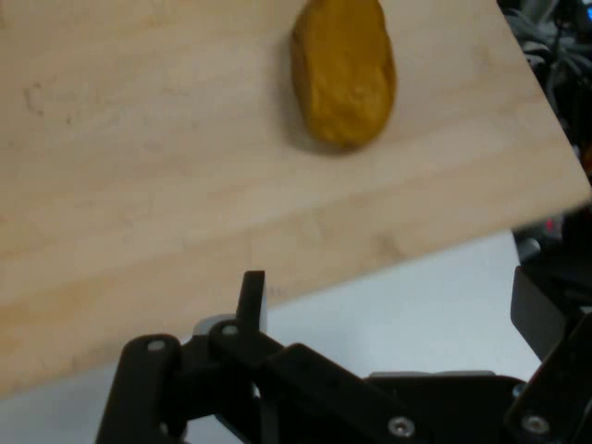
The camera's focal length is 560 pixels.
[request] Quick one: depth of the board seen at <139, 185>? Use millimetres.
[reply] Roughly 312 millimetres from the viewpoint.
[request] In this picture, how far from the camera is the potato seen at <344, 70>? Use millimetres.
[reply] I'd estimate 308 millimetres.
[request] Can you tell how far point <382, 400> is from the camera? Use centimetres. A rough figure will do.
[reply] That's 10 centimetres.
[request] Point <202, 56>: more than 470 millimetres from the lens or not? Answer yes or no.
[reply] No.
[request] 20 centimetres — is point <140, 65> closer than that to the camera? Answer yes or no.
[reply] No.
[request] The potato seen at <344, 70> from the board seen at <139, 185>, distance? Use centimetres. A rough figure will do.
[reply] About 13 centimetres apart.
